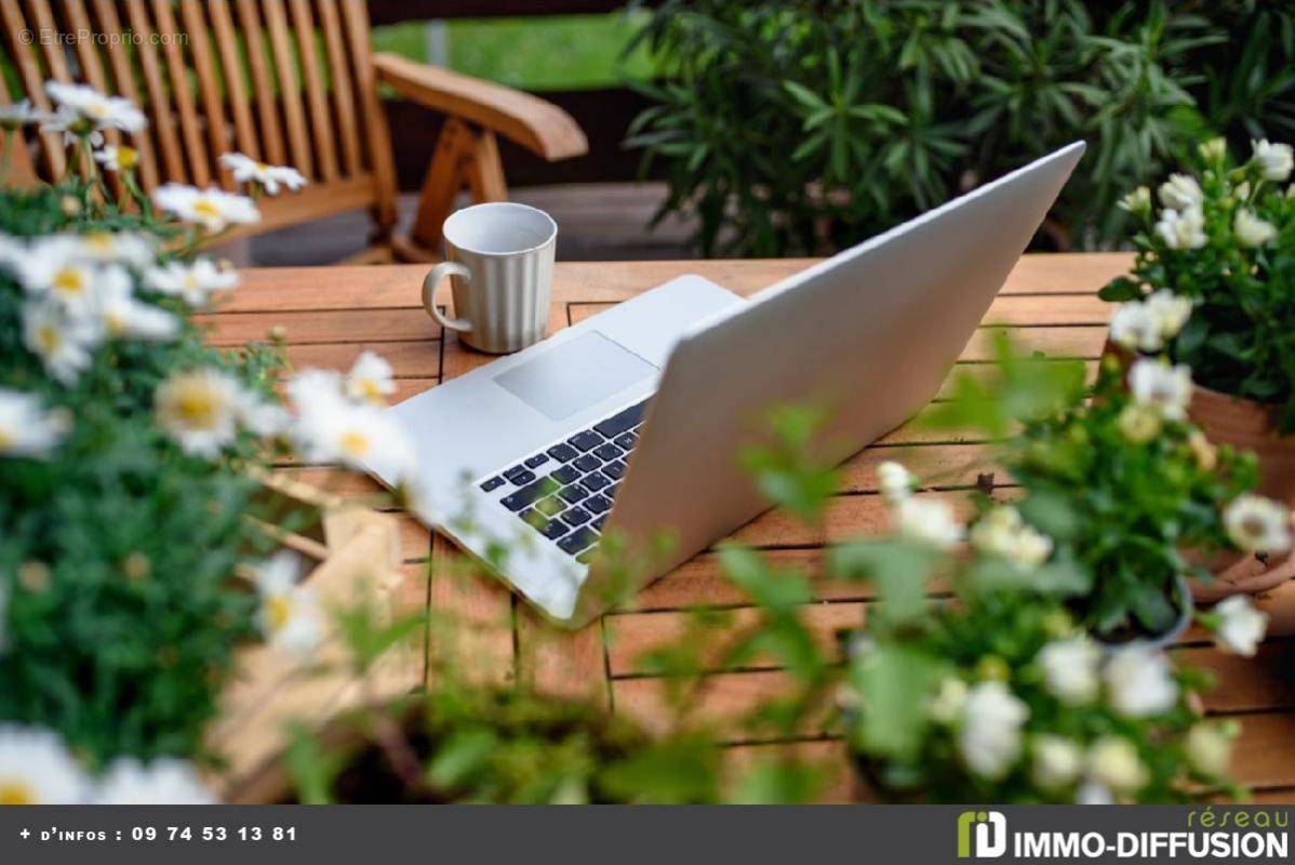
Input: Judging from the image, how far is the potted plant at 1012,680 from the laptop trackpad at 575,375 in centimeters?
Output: 43
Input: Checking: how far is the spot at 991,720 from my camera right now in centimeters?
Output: 77
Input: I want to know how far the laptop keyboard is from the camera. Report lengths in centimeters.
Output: 105
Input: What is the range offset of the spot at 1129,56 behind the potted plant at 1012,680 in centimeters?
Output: 80
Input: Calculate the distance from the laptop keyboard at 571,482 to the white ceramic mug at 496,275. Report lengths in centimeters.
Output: 17
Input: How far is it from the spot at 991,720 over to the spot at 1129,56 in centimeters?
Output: 101
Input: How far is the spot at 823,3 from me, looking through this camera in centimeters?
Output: 169
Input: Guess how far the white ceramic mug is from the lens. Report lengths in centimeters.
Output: 114
